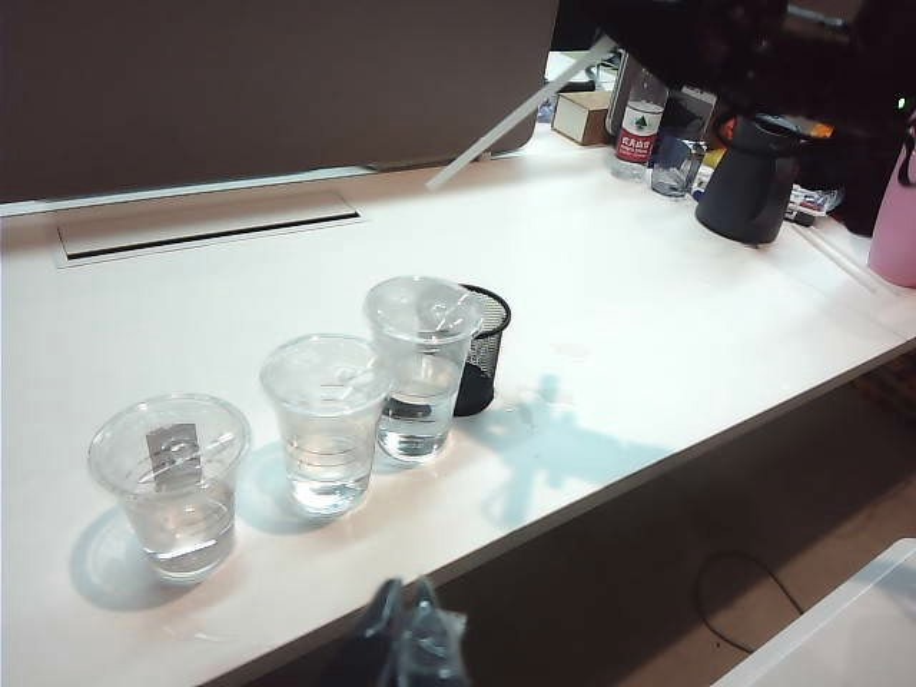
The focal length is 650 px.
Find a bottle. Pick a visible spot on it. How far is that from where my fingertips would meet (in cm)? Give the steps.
Where the fingertips would meet: at (406, 605), depth ≈ 9.5 cm
Bottle: at (647, 99), depth ≈ 116.5 cm
Forward = object depth - fingertip depth = 116.5 - 9.5 = 107.0 cm
Right of the fingertips ≈ 32.6 cm
Down from the fingertips ≈ -47.7 cm
Total distance = √(forward² + right² + down²) = √(107.0² + 32.6² + (-47.7)²) = 121.6 cm
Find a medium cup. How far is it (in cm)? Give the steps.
Location: (166, 454)
Edge pixels: (140, 404), (231, 542)
Span in pixels = √((231 - 140)² + (542 - 404)²) = 165 px
Physical span ≈ 11.7 cm
Distance = focal length · physical span / span in pixels = 650 · 11.7 / 165 = 46.1 cm
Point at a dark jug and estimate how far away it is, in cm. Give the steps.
Location: (742, 206)
Edge pixels: (719, 163), (791, 192)
Span in pixels = √((791 - 719)² + (192 - 163)²) = 78 px
Physical span ≈ 11.8 cm
Distance = focal length · physical span / span in pixels = 650 · 11.8 / 78 = 98.3 cm
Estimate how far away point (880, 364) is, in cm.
85.2
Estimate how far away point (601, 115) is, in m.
1.343
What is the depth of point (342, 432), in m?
0.459
